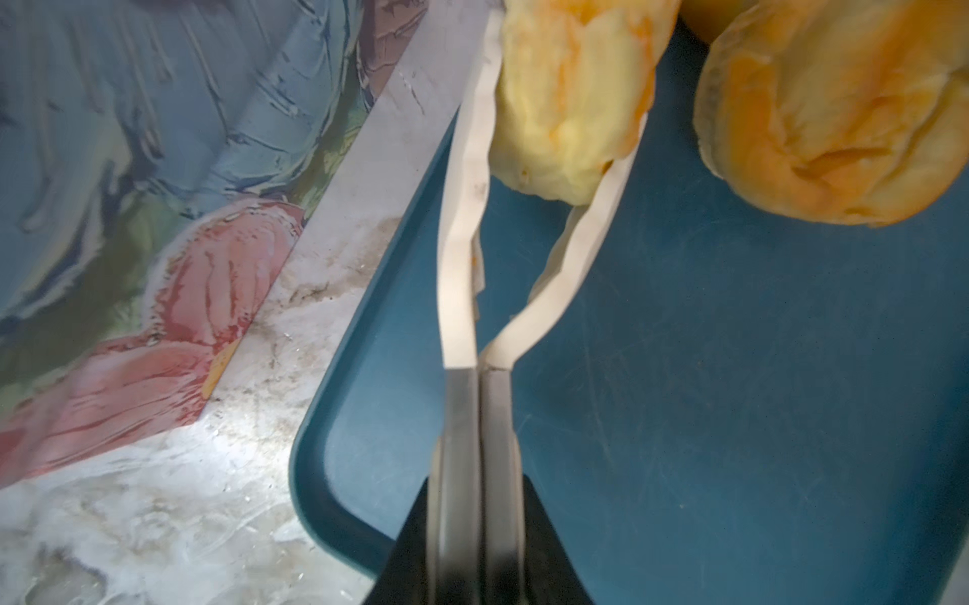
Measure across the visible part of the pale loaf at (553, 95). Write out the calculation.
True size ≈ 3.8 cm
Edge pixels: (496, 90), (651, 105)
Size in pixels = sqrt((651 - 496)^2 + (105 - 90)^2) = 156 px
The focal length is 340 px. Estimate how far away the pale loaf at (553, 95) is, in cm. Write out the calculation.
Depth = focal length * true size / size in pixels = 340 * 3.8 / 156 = 8.3 cm
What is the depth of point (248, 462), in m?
0.152
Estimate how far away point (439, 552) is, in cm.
5.8
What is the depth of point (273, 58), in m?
0.096
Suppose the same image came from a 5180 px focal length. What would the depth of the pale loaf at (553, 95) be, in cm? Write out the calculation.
Depth = focal length * true size / size in pixels = 5180 * 3.8 / 156 = 126.2 cm
